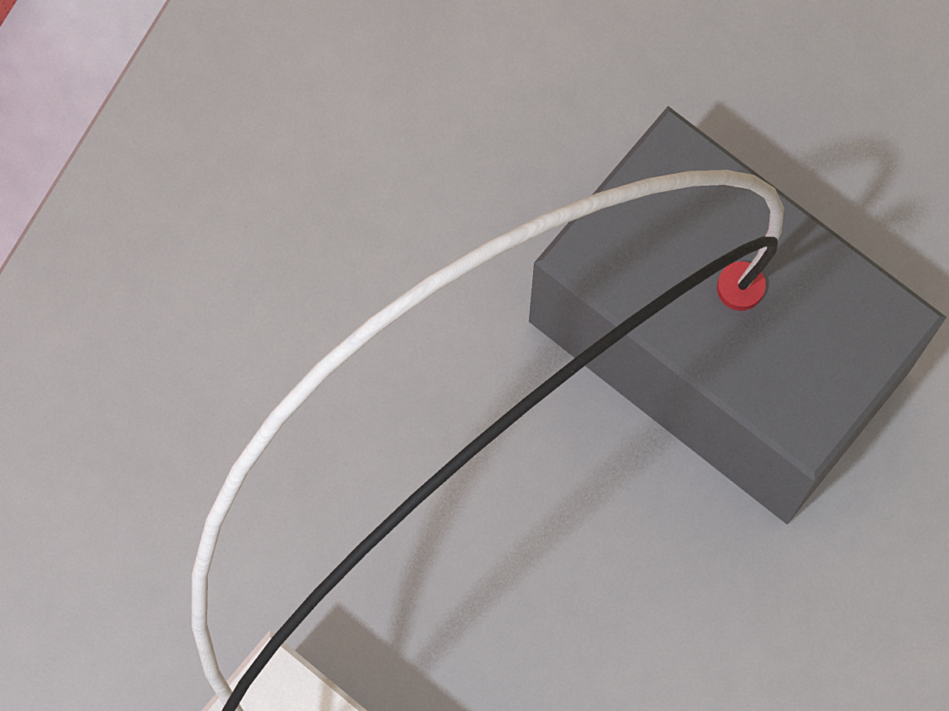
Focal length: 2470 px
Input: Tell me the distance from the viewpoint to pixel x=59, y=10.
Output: 1794 millimetres.
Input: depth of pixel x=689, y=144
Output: 860 millimetres.
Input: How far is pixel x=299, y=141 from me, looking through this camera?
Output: 942 millimetres.
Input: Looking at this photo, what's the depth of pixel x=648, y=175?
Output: 857 millimetres.
